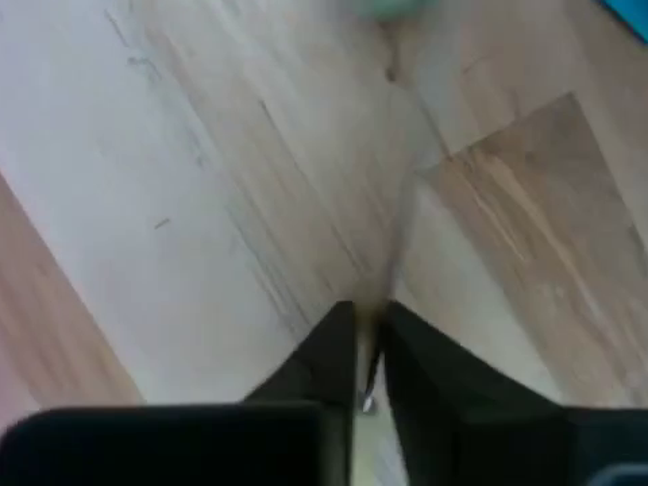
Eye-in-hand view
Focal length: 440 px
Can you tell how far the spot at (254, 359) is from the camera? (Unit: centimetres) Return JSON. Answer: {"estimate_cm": 10.9}
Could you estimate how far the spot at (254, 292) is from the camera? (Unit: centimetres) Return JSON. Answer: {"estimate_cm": 10.6}
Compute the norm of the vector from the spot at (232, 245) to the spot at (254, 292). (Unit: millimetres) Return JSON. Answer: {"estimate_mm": 12}
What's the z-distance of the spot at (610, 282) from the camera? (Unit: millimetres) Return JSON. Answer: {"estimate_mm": 101}
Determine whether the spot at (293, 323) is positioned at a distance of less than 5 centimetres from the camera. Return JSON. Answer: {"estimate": false}
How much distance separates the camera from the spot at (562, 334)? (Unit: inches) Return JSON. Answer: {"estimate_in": 4.1}
